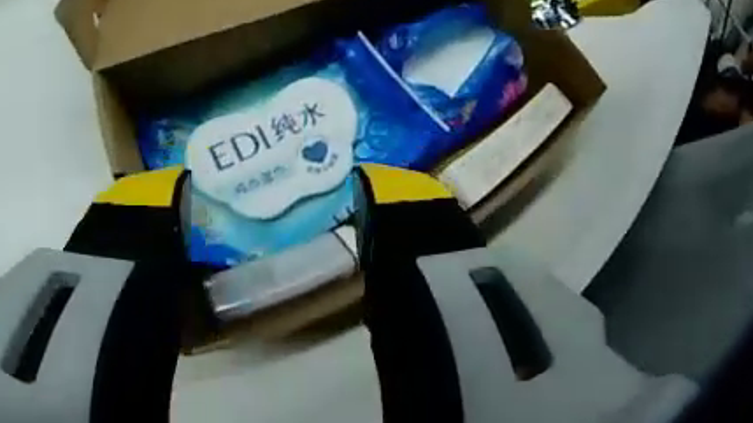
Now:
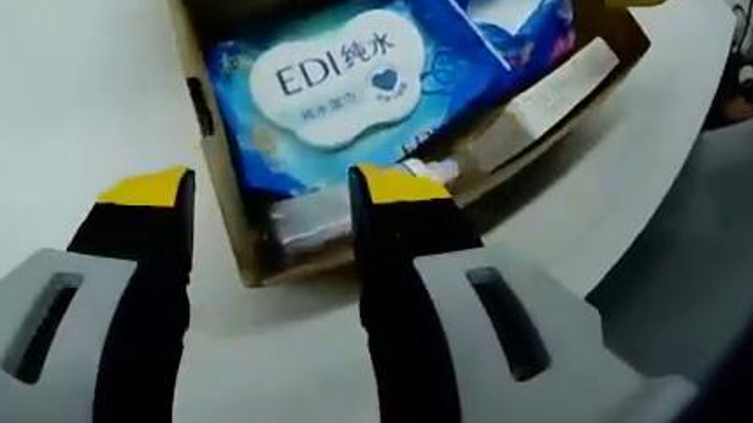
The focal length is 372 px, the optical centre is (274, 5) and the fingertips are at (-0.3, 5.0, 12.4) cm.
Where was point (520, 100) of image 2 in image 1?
[455, 167]
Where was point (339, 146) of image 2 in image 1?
[272, 217]
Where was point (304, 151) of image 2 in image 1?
[239, 223]
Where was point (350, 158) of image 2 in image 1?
[285, 226]
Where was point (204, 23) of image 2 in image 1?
[138, 100]
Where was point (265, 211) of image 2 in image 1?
[204, 282]
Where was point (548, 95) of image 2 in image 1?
[487, 158]
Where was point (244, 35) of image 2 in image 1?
[178, 111]
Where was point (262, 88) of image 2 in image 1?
[197, 163]
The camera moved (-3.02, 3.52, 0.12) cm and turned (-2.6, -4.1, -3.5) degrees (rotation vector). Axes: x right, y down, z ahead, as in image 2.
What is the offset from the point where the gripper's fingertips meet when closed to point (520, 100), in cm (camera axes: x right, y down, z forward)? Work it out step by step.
Match in image 1: (455, 167)
Lens distortion: too large to triangulate
Estimated depth ≈ 16.8 cm
Right of the camera ≈ 13.6 cm
Down from the camera ≈ 5.3 cm
Offset = (right, down, depth) − fingertips = (13.6, 5.3, 16.8) − (-0.3, 5.0, 12.4) = (13.9, 0.3, 4.4) cm
Between the fingers? no
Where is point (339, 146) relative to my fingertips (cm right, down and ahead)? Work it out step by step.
Match in image 1: (272, 217)
Lens distortion: too large to triangulate
Estimated depth ≈ 19.1 cm
Right of the camera ≈ 3.6 cm
Down from the camera ≈ 7.7 cm
Offset = (right, down, depth) − fingertips = (3.6, 7.7, 19.1) − (-0.3, 5.0, 12.4) = (3.9, 2.7, 6.7) cm
Between the fingers? no
